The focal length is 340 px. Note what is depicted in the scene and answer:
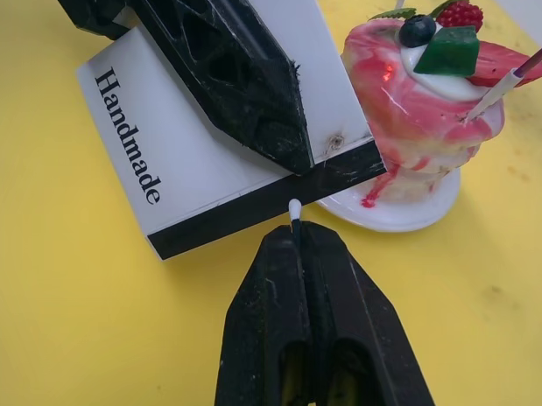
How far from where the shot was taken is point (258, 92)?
8.7 cm

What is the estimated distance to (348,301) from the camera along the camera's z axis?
0.064m

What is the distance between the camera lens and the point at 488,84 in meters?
0.143

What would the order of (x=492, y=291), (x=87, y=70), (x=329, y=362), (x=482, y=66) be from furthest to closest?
(x=492, y=291) → (x=482, y=66) → (x=87, y=70) → (x=329, y=362)

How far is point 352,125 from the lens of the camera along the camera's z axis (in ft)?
0.307

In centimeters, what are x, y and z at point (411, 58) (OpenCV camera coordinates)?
(6.1, -6.3, 14.6)

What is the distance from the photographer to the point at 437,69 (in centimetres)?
14.2

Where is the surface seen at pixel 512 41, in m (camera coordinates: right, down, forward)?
(0.278, -0.186, 0.385)

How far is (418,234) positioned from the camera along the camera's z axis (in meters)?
0.198

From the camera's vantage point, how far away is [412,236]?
196mm

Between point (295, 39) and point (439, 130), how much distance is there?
85 millimetres

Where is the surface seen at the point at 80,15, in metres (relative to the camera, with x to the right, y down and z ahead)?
(-0.055, -0.054, 0.096)

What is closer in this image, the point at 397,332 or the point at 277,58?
the point at 397,332

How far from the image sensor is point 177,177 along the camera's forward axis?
106mm

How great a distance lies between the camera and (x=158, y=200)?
0.108 metres

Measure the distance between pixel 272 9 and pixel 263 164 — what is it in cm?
4.3

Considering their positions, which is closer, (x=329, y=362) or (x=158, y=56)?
(x=329, y=362)

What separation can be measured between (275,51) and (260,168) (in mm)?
32

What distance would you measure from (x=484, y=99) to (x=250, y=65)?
0.347ft

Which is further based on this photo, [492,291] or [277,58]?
[492,291]

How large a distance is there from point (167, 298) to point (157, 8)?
0.108 meters

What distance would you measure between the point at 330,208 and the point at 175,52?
113mm

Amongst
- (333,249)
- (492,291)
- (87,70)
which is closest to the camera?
(333,249)
